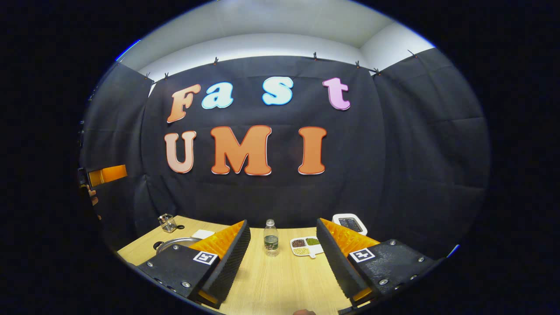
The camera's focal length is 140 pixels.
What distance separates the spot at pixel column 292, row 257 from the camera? 45.3cm.
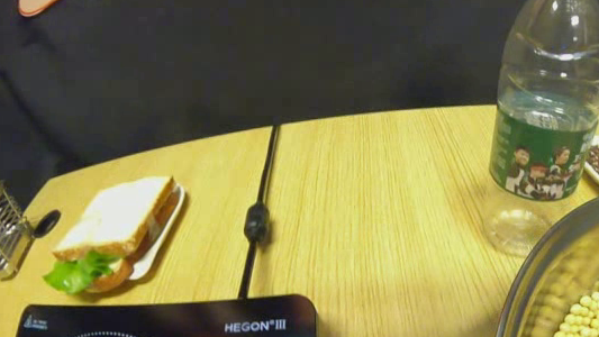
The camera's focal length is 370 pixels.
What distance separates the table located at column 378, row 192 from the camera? 31.1cm.
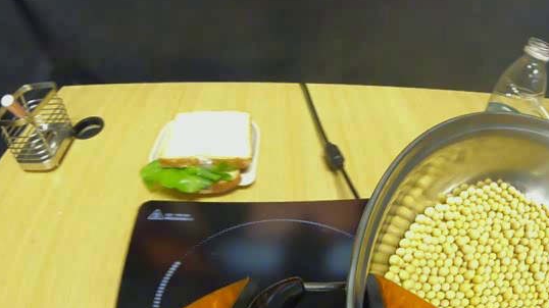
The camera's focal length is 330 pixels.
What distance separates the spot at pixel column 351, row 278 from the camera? 11.7cm.
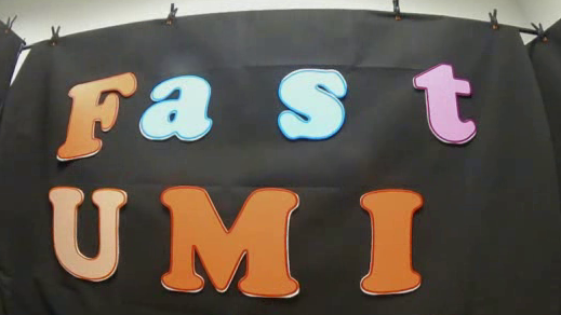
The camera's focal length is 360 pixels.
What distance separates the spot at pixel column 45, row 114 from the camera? 91.5cm.
